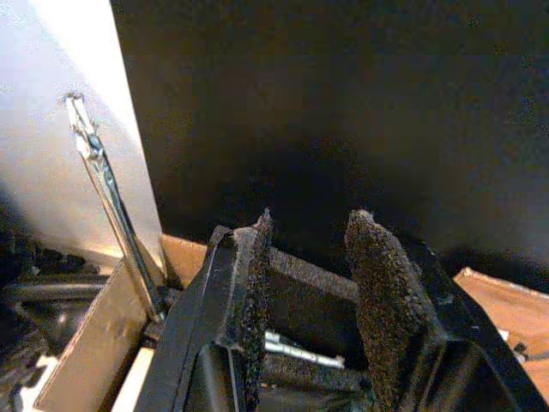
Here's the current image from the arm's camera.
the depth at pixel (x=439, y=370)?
About 6.4 cm from the camera.
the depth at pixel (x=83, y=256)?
About 82.8 cm from the camera.
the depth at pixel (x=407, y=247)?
About 7.8 cm from the camera.
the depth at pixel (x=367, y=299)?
About 9.1 cm from the camera.
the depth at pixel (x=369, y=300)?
About 9.0 cm from the camera.
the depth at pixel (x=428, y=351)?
About 6.3 cm from the camera.
